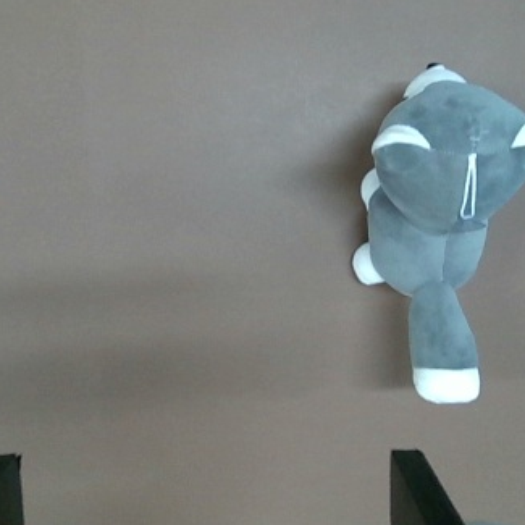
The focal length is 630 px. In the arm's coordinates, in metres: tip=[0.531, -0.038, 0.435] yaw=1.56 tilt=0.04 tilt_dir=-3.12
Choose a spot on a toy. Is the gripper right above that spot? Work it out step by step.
Toy: at (454, 151)
Going straight down, the gripper lands at: (232, 262)
Offset right in the picture ≈ 0.161 m
Offset up in the picture ≈ 0.096 m
Picture right, in the arm's axes = (cos(yaw), sin(yaw)) = (cos(1.56), sin(1.56)) = (0.011, 1.000)
Picture up, in the arm's axes = (-sin(yaw), cos(yaw)) = (-1.000, 0.011)
Move = offset right × picture right + offset up × picture up = 0.161 × (0.011, 1.000) + 0.096 × (-1.000, 0.011) = (-0.094, 0.162) m
Target = tip + move = (0.531, -0.038) + (-0.094, 0.162) = (0.437, 0.124) m
Length of the move = √((-0.094)² + 0.162²) = 0.187 m
Lined up (within 0.02 m)? 0.187 ≥ 0.02, so no
